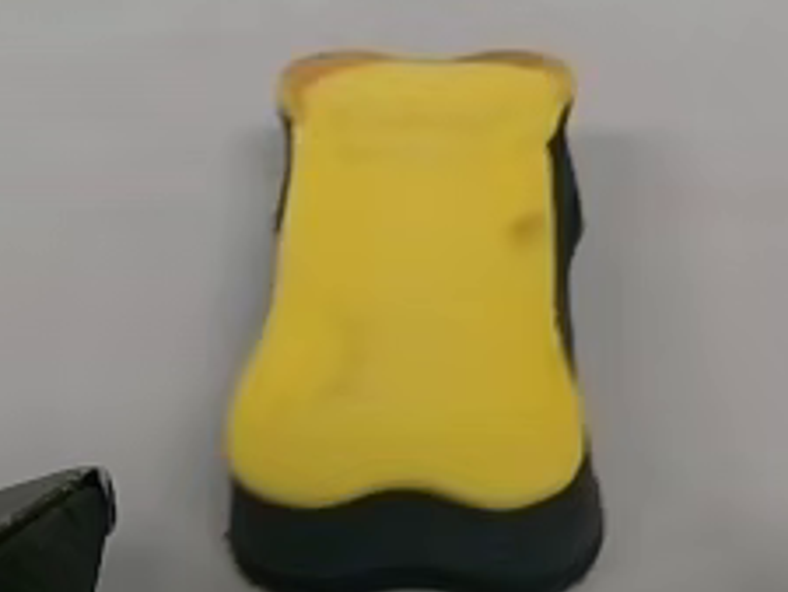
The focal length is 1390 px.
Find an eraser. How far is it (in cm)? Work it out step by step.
Location: (408, 331)
Opposite edges: (264, 329), (569, 329)
Apparent size = 569 - 264 = 305 px
Real size ~ 3.0 cm
Depth = focal length * real size / apparent size = 1390 * 3.0 / 305 = 13.7 cm
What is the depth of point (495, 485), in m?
0.128
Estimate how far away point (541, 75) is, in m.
0.160
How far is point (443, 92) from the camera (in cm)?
15.8
